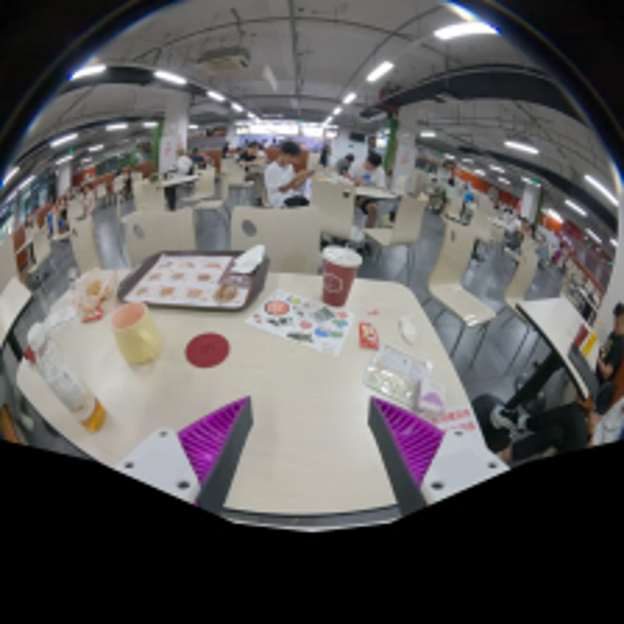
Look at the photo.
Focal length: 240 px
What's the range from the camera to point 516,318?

~217.6 cm.

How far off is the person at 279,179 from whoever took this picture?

~225.4 cm.

